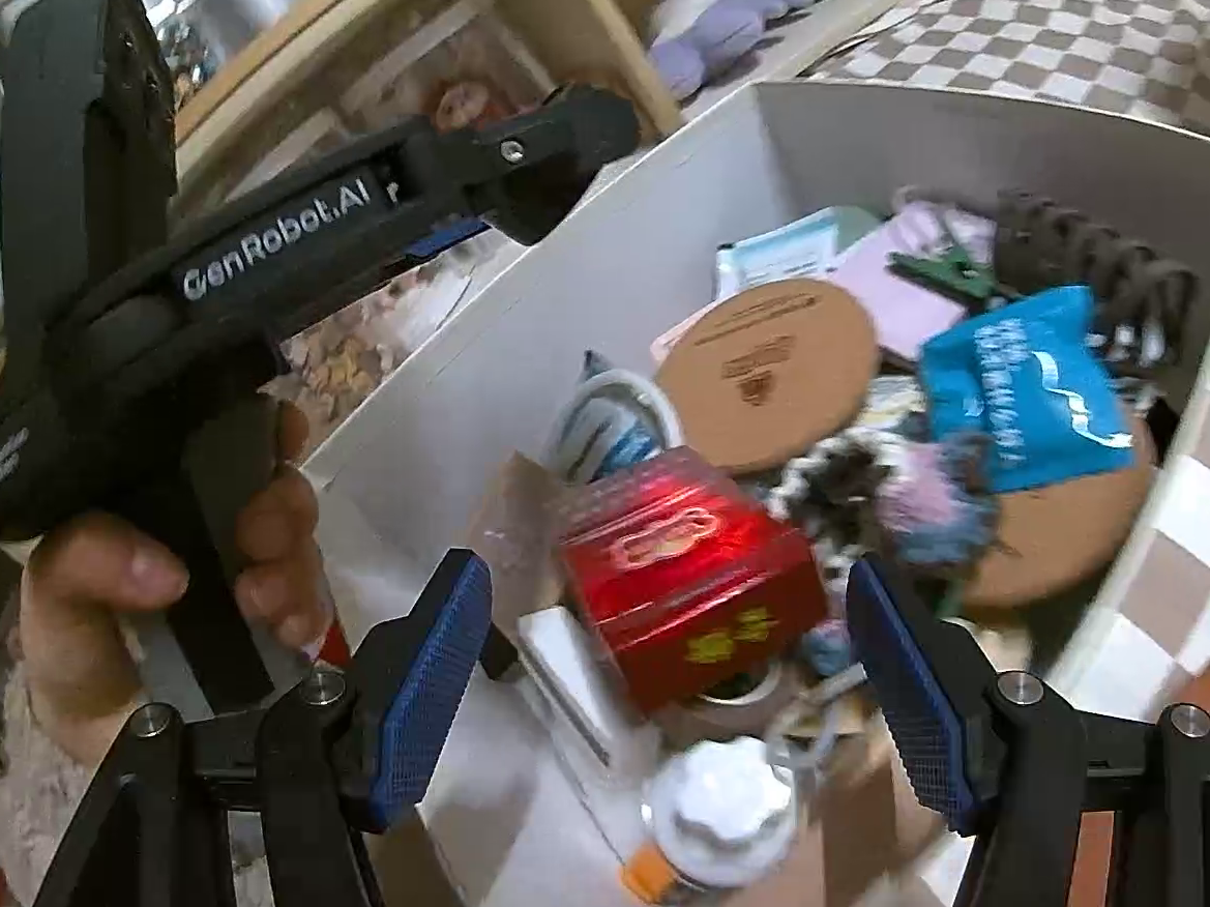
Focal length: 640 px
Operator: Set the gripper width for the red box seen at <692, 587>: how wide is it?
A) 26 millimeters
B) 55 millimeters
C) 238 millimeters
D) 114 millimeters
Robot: B)
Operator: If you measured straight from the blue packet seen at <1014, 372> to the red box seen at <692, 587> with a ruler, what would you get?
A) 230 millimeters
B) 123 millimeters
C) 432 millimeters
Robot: B)
